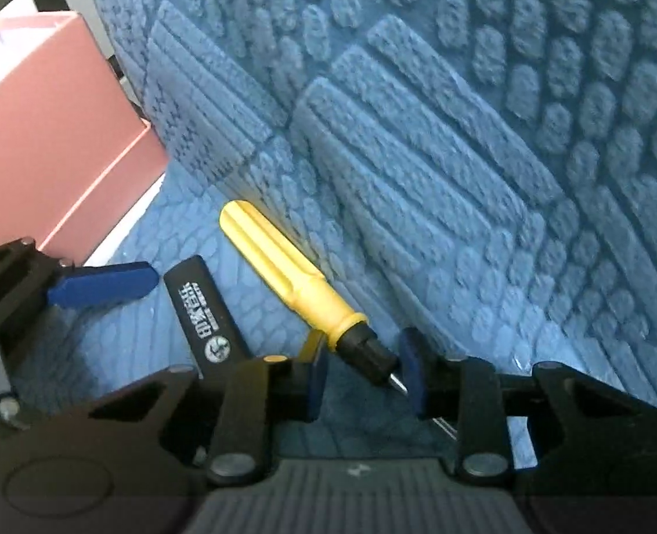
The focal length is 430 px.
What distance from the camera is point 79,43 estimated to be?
0.17 metres

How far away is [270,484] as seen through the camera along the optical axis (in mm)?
55

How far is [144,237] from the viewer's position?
0.799 ft

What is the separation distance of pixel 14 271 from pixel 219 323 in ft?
0.35

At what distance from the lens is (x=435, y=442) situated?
17.0 centimetres

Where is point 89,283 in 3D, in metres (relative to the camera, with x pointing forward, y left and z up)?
(0.194, 0.121, -0.010)

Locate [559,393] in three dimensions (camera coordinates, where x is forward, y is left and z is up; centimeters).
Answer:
(7.3, -4.4, -2.5)

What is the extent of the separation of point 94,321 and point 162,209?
3.16 inches

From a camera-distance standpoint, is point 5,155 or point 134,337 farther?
point 134,337

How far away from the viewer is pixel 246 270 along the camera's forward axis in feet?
0.74

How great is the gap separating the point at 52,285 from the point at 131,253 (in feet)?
0.22

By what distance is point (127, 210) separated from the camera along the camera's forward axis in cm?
24.3

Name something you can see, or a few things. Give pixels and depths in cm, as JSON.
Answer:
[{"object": "yellow-handled screwdriver", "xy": [291, 274], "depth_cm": 19.6}, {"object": "pink open box", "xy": [24, 158], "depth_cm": 17.0}]

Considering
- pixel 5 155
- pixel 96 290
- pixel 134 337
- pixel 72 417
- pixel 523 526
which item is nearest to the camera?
pixel 523 526

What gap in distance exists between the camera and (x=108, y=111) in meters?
0.20

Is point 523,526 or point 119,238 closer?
point 523,526

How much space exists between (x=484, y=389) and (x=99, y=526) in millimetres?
73

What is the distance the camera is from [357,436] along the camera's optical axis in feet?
0.59
